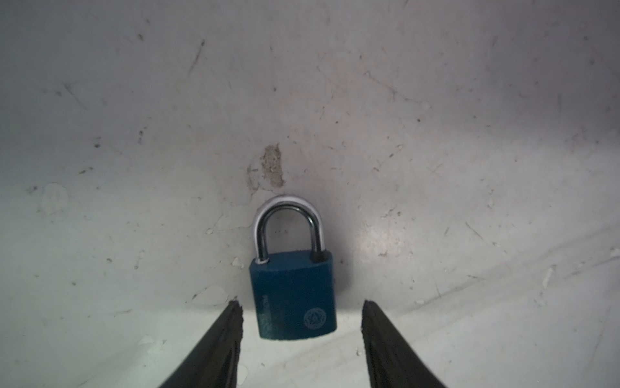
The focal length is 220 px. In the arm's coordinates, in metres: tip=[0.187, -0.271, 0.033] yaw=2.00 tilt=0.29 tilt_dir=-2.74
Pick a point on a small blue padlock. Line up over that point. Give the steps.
Small blue padlock: at (291, 276)
Going straight down, the gripper lands at: (302, 311)
Offset right in the picture ≈ -0.005 m
Offset up in the picture ≈ 0.016 m
Picture right, in the arm's axes = (cos(yaw), sin(yaw)) = (cos(2.00), sin(2.00)) = (-0.416, 0.909)
Picture up, in the arm's axes = (-sin(yaw), cos(yaw)) = (-0.909, -0.416)
Move = offset right × picture right + offset up × picture up = -0.005 × (-0.416, 0.909) + 0.016 × (-0.909, -0.416) = (-0.012, -0.011) m
Target = tip + move = (0.187, -0.271) + (-0.012, -0.011) = (0.175, -0.282) m
Distance to move = √((-0.012)² + (-0.011)²) = 0.016 m
Lined up before the move (within 0.02 m)? 0.016 < 0.02, so yes
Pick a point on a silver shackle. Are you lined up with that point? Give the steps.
Silver shackle: at (281, 202)
Going straight down, the gripper lands at: (302, 311)
Offset right in the picture ≈ -0.009 m
Offset up in the picture ≈ 0.045 m
Picture right, in the arm's axes = (cos(yaw), sin(yaw)) = (cos(2.00), sin(2.00)) = (-0.416, 0.909)
Picture up, in the arm's axes = (-sin(yaw), cos(yaw)) = (-0.909, -0.416)
Move = offset right × picture right + offset up × picture up = -0.009 × (-0.416, 0.909) + 0.045 × (-0.909, -0.416) = (-0.037, -0.027) m
Target = tip + move = (0.187, -0.271) + (-0.037, -0.027) = (0.150, -0.298) m
Distance to move = √((-0.037)² + (-0.027)²) = 0.046 m
Lined up (within 0.02 m)? 0.046 ≥ 0.02, so no
